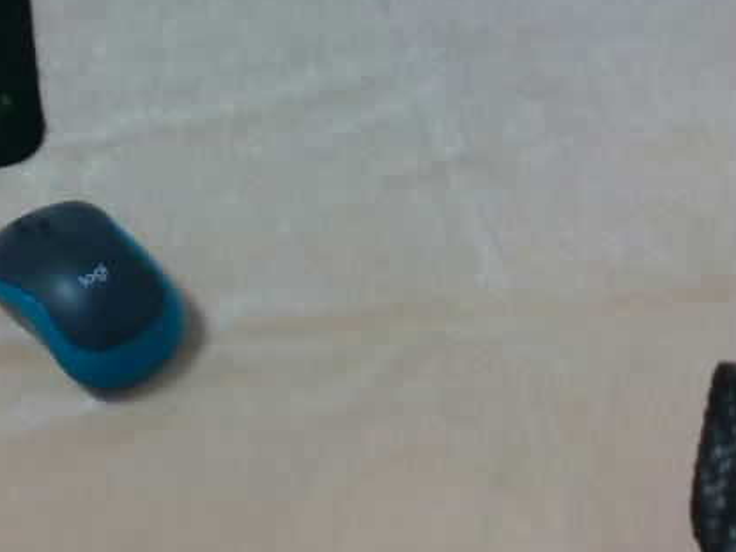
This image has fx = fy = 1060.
**Question:** Can you estimate how wide the mouse actually is in m? Round it. Answer in JSON.
**Answer:** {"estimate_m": 0.05}

